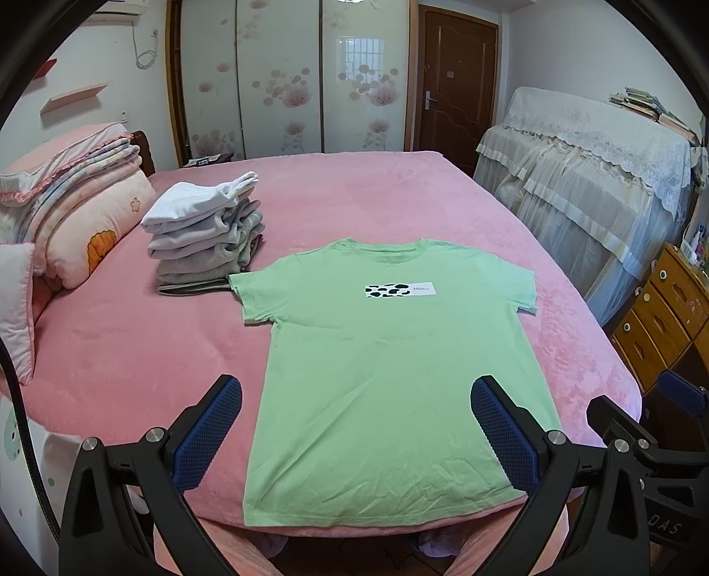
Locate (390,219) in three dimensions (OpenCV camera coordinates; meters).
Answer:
(0.110, -0.241, 0.780)

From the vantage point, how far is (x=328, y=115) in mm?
1851

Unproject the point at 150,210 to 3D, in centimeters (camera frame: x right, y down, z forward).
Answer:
(-46.0, -20.7, 47.2)

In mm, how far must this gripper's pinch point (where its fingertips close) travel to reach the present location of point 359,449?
241

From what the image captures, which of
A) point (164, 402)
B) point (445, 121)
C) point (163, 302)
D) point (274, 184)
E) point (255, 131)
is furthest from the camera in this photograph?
point (445, 121)

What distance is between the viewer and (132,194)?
2.364ft

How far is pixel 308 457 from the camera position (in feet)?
1.00

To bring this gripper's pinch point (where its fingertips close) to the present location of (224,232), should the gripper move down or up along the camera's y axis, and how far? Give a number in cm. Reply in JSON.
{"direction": "up", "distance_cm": 17.3}

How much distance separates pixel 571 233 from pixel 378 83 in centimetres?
178.8

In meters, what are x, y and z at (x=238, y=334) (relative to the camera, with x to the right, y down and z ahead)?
(-0.209, 0.061, 0.466)

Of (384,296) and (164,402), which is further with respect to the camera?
(384,296)

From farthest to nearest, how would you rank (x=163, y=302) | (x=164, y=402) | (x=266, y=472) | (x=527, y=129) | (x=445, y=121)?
(x=445, y=121) > (x=527, y=129) > (x=163, y=302) > (x=164, y=402) > (x=266, y=472)

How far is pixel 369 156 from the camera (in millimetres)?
1393

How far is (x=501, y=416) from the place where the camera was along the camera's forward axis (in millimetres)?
79

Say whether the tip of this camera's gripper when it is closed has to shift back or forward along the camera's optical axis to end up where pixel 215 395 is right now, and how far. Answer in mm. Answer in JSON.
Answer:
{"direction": "back", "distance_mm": 43}

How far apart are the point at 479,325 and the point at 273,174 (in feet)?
3.81

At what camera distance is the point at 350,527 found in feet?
0.86

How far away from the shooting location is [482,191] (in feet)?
3.31

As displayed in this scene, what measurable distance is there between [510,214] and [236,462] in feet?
3.46

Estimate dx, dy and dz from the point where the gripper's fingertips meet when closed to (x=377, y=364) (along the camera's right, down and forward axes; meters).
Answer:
(0.038, 0.064, 0.284)

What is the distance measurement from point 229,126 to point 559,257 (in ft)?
8.50

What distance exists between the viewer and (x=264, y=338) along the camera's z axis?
45.9 cm

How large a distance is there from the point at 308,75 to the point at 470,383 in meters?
2.32

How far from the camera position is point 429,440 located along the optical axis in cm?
32.1

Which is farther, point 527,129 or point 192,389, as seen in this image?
point 527,129

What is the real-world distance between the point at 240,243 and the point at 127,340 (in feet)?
1.12

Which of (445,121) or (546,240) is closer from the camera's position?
(546,240)
